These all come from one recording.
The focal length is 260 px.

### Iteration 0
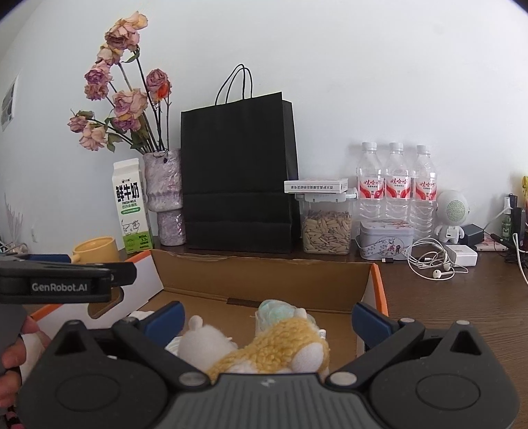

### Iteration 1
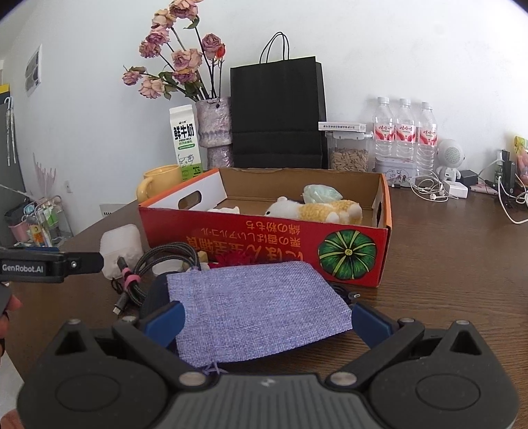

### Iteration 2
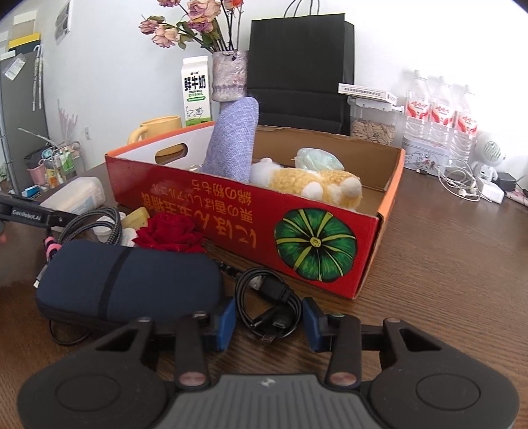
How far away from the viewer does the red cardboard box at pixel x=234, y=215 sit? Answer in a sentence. I'd estimate 0.195 meters.
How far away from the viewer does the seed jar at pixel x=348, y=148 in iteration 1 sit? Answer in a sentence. I'd estimate 0.606 meters.
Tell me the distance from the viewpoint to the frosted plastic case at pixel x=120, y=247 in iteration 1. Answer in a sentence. The frosted plastic case at pixel x=120, y=247 in iteration 1 sits about 0.295 meters away.
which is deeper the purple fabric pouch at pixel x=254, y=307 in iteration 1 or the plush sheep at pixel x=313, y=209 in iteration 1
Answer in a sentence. I'd go with the plush sheep.
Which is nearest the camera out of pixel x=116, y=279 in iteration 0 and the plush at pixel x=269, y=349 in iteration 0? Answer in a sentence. The plush at pixel x=269, y=349 in iteration 0 is the nearer one.
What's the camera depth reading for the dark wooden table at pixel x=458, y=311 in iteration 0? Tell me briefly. Looks like 0.251 meters.
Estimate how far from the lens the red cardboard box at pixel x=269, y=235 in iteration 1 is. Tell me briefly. Maybe 0.267 meters.
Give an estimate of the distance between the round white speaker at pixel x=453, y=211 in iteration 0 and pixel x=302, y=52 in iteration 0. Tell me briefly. About 0.501 meters apart.
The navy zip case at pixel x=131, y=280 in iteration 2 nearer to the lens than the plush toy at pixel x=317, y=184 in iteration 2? Yes.
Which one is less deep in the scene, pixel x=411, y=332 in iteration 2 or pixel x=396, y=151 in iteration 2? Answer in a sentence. Pixel x=411, y=332 in iteration 2 is the nearer one.
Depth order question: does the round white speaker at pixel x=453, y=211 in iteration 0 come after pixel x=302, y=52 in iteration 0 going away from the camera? No.
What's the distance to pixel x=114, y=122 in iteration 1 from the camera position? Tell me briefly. Approximately 0.997 meters.
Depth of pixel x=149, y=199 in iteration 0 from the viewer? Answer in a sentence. Pixel x=149, y=199 in iteration 0 sits about 0.592 meters away.
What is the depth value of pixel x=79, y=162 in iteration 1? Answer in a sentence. I'd say 1.205 meters.
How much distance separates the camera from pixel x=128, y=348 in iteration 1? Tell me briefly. About 0.064 meters.
